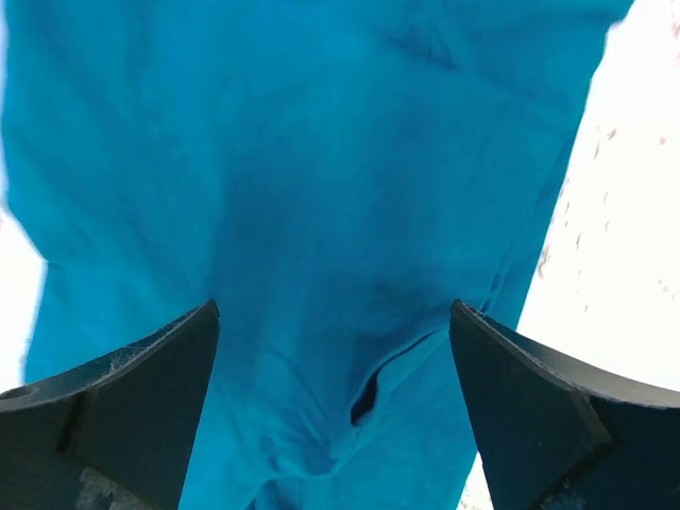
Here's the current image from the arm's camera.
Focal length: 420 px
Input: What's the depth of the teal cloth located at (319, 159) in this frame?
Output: 0.176 m
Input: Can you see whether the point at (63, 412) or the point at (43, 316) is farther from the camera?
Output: The point at (43, 316)
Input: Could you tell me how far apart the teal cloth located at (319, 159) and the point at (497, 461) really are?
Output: 0.127 m
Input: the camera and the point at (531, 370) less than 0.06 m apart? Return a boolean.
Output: False
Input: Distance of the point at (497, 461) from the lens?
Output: 0.106 m
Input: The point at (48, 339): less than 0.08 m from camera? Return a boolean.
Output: False
